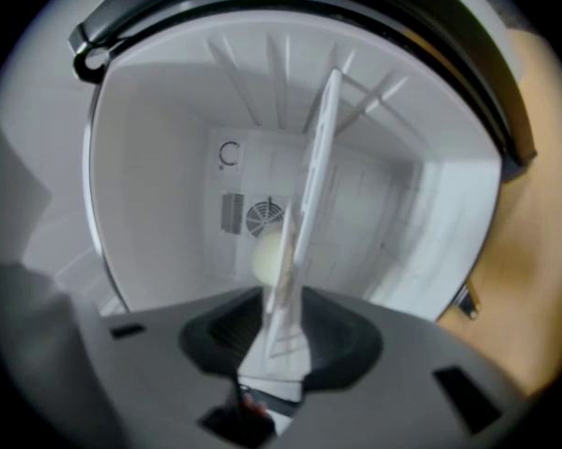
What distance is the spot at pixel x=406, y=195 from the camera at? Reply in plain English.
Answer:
In camera coordinates, the spot at pixel x=406, y=195 has a depth of 7.6 in.
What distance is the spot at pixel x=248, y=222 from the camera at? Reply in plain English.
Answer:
In camera coordinates, the spot at pixel x=248, y=222 has a depth of 10.9 in.
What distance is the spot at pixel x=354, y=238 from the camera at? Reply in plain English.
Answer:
In camera coordinates, the spot at pixel x=354, y=238 has a depth of 10.8 in.
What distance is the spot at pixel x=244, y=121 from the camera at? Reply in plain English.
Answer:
In camera coordinates, the spot at pixel x=244, y=121 has a depth of 7.2 in.
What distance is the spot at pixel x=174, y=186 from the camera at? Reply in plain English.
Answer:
In camera coordinates, the spot at pixel x=174, y=186 has a depth of 6.6 in.
